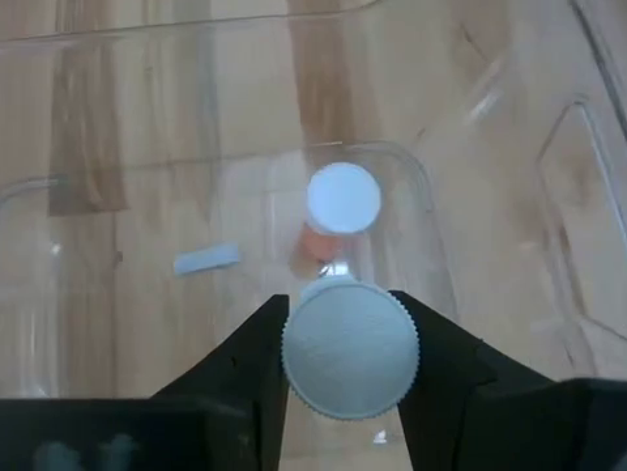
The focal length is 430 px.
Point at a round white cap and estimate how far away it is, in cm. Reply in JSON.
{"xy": [350, 335], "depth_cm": 7.6}
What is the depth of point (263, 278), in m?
0.21
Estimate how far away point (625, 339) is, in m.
0.22
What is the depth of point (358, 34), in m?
0.25
